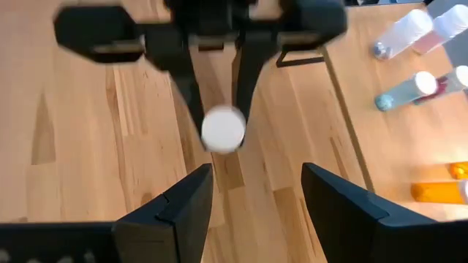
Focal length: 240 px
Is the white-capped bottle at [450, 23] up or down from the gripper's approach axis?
up

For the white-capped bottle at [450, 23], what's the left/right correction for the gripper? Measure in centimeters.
25.3 cm right

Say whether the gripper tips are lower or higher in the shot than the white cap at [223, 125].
lower

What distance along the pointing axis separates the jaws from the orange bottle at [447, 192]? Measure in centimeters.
10.9 cm

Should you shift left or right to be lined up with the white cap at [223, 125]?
left

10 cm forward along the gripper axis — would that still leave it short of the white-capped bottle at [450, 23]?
yes

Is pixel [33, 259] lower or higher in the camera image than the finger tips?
lower

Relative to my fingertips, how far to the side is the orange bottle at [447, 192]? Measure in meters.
0.205 m right

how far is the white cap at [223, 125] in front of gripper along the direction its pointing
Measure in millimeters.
40 mm

